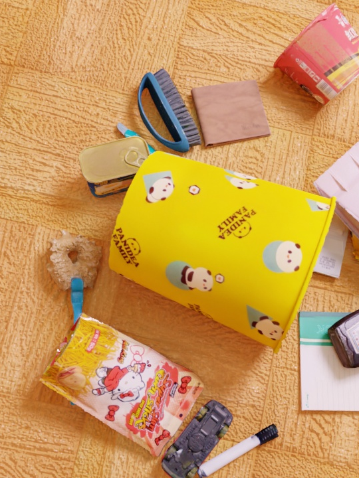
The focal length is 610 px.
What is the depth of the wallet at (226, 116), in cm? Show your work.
Edge pixels: (197, 118), (263, 106)
Real size ≈ 10.9 cm
Size in pixels = √((263 - 197)² + (118 - 106)²) = 67 px
Distance from the camera = focal length · real size / size in pixels = 610 · 10.9 / 67 = 99.2 cm
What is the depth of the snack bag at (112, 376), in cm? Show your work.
Edge pixels: (62, 342), (183, 421)
Real size ≈ 20.1 cm
Size in pixels = √((183 - 62)² + (421 - 342)²) = 145 px
Distance from the camera = focal length · real size / size in pixels = 610 · 20.1 / 145 = 84.6 cm
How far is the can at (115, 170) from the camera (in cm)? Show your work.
Edge pixels: (80, 170), (151, 152)
Real size ≈ 11.0 cm
Size in pixels = √((151 - 80)² + (170 - 152)²) = 73 px
Distance from the camera = focal length · real size / size in pixels = 610 · 11.0 / 73 = 91.9 cm
